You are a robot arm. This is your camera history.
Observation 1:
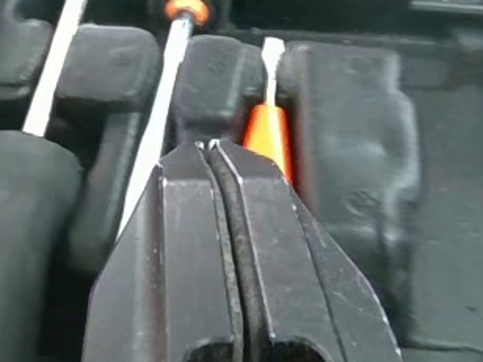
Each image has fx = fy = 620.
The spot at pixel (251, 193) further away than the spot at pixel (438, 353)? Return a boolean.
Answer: False
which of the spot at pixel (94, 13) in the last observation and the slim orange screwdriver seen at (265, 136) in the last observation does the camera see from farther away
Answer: The spot at pixel (94, 13) in the last observation
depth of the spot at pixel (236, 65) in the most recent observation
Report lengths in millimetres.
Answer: 120 millimeters
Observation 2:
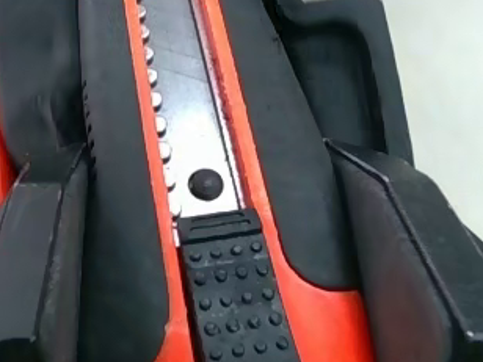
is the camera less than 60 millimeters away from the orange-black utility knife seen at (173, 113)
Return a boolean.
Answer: False
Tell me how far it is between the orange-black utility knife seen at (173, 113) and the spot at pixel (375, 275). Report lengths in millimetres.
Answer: 40 millimeters
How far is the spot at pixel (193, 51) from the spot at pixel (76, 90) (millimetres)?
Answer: 22 millimeters
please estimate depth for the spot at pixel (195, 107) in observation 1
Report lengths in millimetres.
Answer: 114 millimeters
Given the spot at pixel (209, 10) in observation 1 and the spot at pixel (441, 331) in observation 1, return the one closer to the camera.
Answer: The spot at pixel (441, 331) in observation 1
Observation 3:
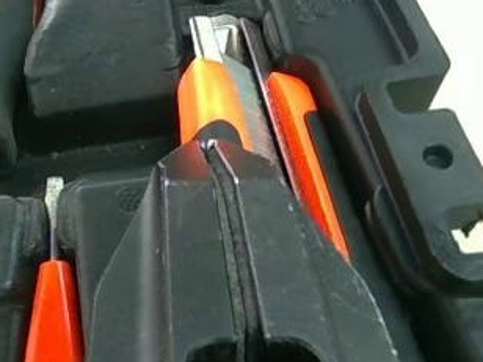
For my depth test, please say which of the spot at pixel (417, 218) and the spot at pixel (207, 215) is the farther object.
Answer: The spot at pixel (417, 218)
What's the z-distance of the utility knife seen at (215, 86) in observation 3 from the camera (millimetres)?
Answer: 115 millimeters
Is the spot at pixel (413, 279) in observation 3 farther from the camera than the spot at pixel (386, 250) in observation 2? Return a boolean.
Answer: True
